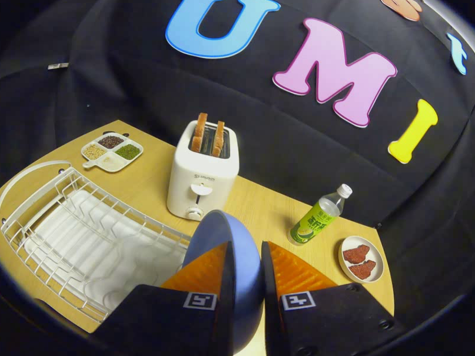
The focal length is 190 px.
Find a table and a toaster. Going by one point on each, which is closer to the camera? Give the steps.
Table: at (146, 182), depth: about 42.8 cm
Toaster: at (203, 173), depth: about 31.6 cm
Compare the depths: 31.6 < 42.8
Closer to the camera: toaster
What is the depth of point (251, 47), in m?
0.443
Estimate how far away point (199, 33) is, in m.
0.418
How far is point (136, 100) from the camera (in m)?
0.549
